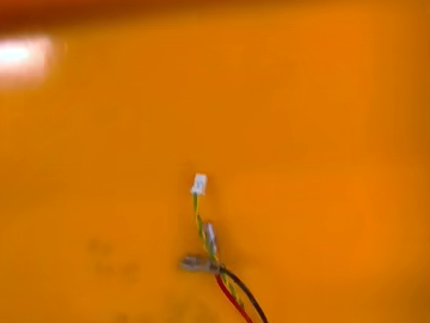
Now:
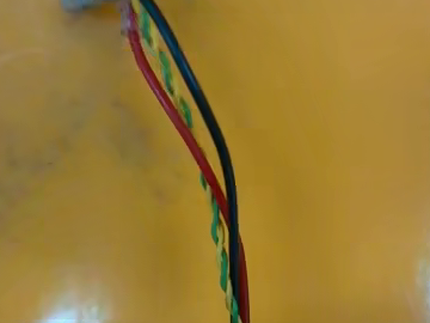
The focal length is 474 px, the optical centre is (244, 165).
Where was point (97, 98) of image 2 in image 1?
[190, 302]
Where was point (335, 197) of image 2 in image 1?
out of view
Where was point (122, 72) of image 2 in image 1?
[203, 289]
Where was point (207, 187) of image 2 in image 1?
out of view
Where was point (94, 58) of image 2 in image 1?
[190, 283]
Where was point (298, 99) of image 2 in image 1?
[292, 298]
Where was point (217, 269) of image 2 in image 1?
out of view
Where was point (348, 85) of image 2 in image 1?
[317, 290]
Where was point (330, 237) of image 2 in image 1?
out of view
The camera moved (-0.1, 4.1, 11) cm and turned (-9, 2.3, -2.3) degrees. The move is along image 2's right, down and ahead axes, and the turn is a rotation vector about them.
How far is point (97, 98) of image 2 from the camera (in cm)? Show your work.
In image 1: (190, 302)
Lens distortion: small
With the camera's turn undone = (190, 302) rotated by (9, -2.3, 2.3) degrees = (169, 222)
Disparity in y = 222 - 98 = 124 px
Pixels from centre = 222 - 165 = 57 px
Depth = (focal length * move down - pixels from centre * move ahead) / disparity = (474 * 4.1 - 57 * 11) / 124 = (1943.4 - 627) / 124 = 1316.4 / 124 = 10.6 cm
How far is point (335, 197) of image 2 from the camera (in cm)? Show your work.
In image 1: out of view, so can't triangulate
Estimated depth ≈ 11.6 cm
